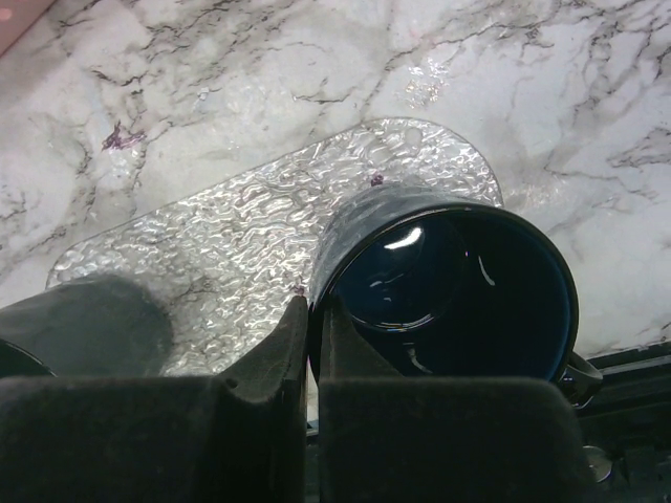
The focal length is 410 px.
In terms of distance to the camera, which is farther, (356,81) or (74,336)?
(356,81)

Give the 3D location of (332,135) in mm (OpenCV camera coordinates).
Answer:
(-3, -64, 222)

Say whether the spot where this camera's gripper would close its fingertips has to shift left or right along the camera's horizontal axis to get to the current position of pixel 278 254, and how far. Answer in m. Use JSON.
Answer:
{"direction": "left", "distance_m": 0.030}

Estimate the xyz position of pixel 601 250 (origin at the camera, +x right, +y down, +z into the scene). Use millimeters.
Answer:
(147, -2, 228)

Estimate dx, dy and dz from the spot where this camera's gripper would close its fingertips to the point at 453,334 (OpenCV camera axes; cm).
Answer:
(6.0, 1.8, 4.4)

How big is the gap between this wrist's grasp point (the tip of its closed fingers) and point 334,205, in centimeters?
9.6

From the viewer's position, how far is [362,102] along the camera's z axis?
0.707ft

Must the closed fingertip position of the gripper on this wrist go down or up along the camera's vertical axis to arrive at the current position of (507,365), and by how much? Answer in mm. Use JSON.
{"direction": "down", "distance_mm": 23}

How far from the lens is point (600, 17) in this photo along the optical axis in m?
0.20

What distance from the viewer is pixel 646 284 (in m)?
0.23

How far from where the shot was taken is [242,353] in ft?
0.88

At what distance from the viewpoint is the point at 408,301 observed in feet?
0.70

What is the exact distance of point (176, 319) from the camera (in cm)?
26.4

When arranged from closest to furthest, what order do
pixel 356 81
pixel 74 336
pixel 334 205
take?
pixel 74 336, pixel 356 81, pixel 334 205

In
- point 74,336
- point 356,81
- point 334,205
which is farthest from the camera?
point 334,205

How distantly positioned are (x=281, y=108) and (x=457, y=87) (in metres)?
0.09

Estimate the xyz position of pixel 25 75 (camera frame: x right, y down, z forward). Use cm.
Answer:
(-17.5, -10.0, 22.7)

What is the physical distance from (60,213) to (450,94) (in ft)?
0.78

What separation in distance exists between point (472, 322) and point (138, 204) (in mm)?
198

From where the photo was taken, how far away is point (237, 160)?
23.0 centimetres

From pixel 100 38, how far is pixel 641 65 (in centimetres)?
27.8

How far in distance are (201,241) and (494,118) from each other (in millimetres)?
178

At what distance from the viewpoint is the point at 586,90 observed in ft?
0.67

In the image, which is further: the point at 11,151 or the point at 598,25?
the point at 11,151

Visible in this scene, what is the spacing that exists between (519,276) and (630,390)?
0.16 meters

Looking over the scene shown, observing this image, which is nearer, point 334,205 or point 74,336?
point 74,336

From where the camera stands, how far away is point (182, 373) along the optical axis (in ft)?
0.91
